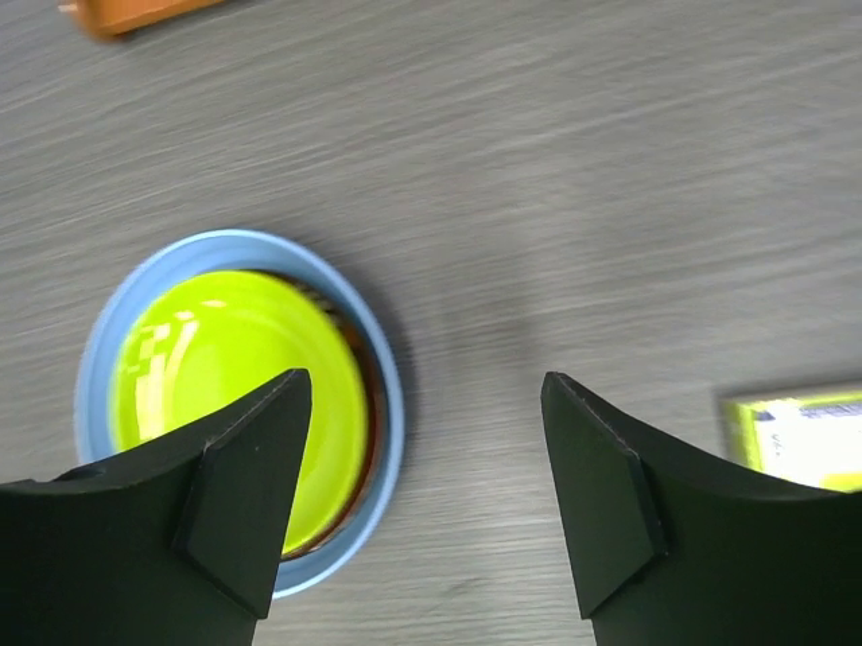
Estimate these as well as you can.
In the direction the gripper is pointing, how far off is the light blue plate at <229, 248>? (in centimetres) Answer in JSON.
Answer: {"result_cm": 13.4}
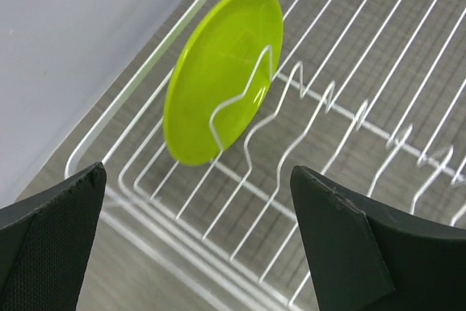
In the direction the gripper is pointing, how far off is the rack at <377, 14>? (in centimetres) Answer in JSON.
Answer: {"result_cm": 23.5}
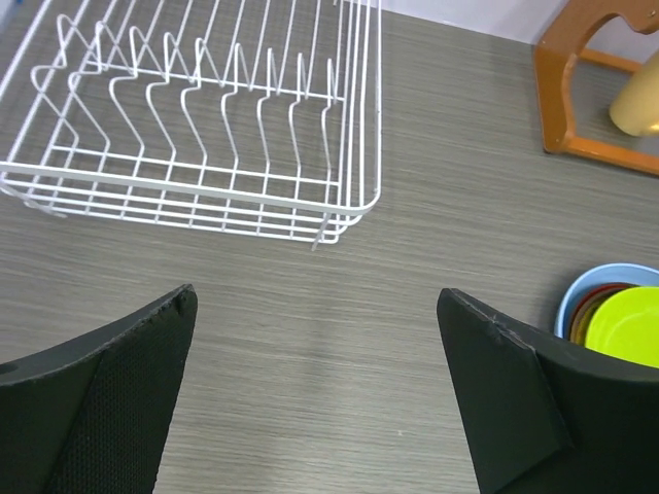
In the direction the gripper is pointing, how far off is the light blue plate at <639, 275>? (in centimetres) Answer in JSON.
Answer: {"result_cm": 15.5}
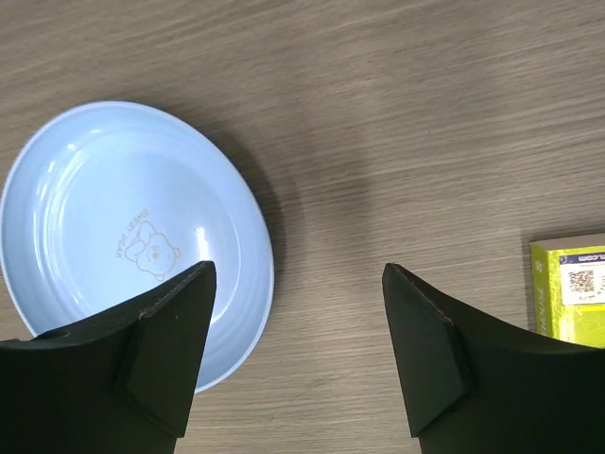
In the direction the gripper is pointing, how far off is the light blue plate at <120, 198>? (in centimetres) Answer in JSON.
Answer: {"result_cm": 9.6}
